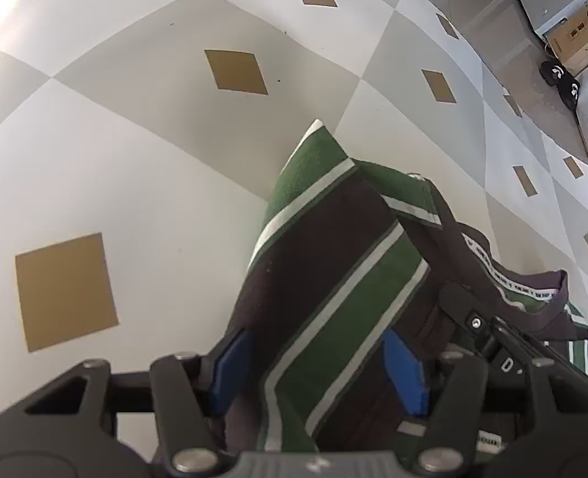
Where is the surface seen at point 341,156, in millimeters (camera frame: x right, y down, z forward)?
(28, -48, 240)

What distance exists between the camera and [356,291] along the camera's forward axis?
0.214 m

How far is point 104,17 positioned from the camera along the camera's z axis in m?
0.245

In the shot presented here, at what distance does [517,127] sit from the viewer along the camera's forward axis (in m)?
0.553

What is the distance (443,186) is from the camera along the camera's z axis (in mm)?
352

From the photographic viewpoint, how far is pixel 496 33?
1647 mm

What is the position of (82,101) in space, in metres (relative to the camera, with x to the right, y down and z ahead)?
(-0.119, -0.077, 0.203)

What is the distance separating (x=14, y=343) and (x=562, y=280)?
40.8 cm

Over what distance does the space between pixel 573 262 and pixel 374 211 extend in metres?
0.350

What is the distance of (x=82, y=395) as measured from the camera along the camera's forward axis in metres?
0.085

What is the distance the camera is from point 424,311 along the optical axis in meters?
0.231

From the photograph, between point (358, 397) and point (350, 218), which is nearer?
point (358, 397)

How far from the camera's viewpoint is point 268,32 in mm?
327

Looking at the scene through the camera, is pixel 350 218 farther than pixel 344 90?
No

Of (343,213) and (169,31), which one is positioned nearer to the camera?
(343,213)

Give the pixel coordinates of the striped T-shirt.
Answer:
(337,257)

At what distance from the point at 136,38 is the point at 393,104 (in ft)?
0.756

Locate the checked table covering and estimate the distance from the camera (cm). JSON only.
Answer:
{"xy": [114, 79], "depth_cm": 22.0}

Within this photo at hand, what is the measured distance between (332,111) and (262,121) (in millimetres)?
77
